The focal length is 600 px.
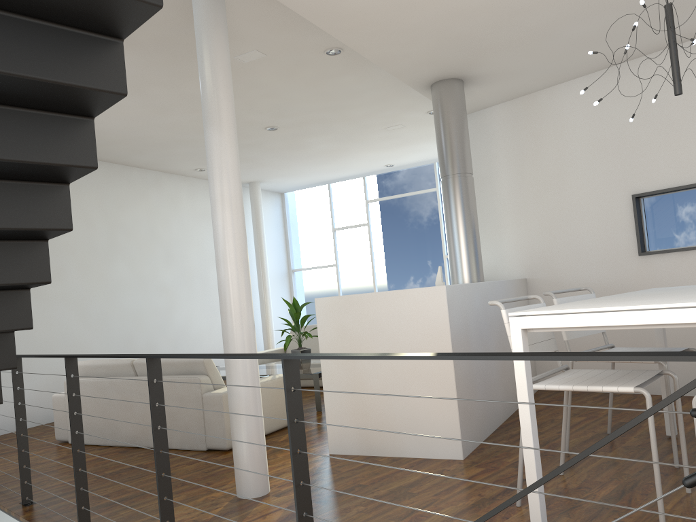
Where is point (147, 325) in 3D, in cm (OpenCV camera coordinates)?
(-208, 51, 626)

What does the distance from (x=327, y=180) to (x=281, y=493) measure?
5.84 meters

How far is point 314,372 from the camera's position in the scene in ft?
15.0

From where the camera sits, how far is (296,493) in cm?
143

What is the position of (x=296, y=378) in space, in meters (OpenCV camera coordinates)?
(-0.13, 0.25, 1.46)

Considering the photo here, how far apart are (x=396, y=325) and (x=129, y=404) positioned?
1947 millimetres

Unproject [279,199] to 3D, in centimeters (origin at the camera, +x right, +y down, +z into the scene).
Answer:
(-98, -111, 862)

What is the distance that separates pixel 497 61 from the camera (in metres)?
3.75

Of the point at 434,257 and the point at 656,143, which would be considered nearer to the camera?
the point at 656,143

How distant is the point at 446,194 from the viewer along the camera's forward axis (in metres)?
3.99

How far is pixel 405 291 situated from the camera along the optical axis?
3022 millimetres

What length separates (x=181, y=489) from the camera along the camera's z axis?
9.38 feet

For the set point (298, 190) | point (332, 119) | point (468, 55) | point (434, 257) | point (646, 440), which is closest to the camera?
point (646, 440)

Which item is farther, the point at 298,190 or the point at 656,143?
the point at 298,190

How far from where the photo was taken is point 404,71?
3.75 metres

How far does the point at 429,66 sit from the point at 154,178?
385 cm

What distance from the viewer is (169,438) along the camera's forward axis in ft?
12.2

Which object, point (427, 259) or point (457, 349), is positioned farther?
point (427, 259)

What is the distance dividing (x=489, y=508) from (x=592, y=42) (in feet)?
9.13

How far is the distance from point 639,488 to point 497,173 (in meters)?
2.88

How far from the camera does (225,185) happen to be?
8.76 ft

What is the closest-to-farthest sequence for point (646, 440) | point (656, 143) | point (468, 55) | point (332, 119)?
1. point (646, 440)
2. point (468, 55)
3. point (656, 143)
4. point (332, 119)

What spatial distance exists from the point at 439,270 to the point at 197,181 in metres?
3.79
